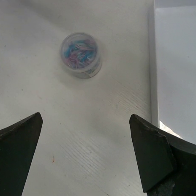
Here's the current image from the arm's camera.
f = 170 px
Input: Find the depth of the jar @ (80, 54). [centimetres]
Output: roughly 25.0 cm
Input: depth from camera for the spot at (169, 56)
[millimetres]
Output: roughly 277 mm
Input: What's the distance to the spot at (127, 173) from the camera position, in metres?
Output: roughly 0.264 m
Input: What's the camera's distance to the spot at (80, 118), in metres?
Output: roughly 0.282 m
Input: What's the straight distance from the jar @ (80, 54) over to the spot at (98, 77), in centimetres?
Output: roughly 5.6 cm
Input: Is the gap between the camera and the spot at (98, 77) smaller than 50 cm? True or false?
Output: true
